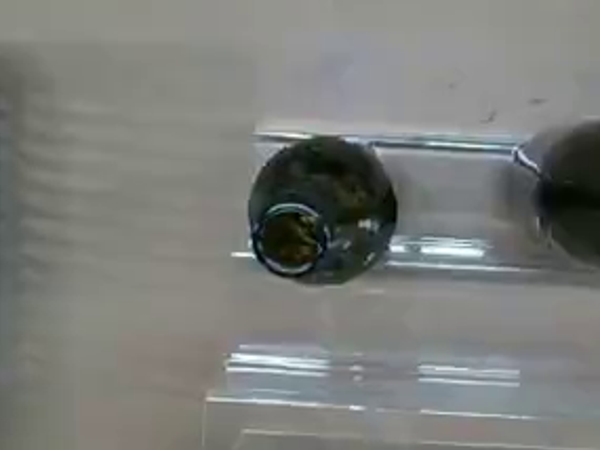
**Can you tell me which is farther away, the spot at x=312, y=240 or the spot at x=386, y=383?**
spot at x=386, y=383

**what depth is the spot at x=213, y=213 at
Give it in cm. A rough figure will do.**
63

**what is distance between the spot at x=312, y=240 and the spot at x=236, y=221
Give it in cm. A rough figure will do.**
36

**Compute the depth of the spot at x=116, y=144 in camera coordinates. Give it in cm. A rough figure will do.**
64

**Find the depth of the spot at x=236, y=221. Give it in cm. A rough figure will do.**
63

**Give me the depth of the spot at x=72, y=64. Give it in cm. A rough figure will do.**
64

**is the camera less than 200 cm away from the spot at x=211, y=343**
Yes

**What's the spatial distance between the spot at x=116, y=144 and the spot at x=72, y=64, in cm? A rough figure will do.**
7

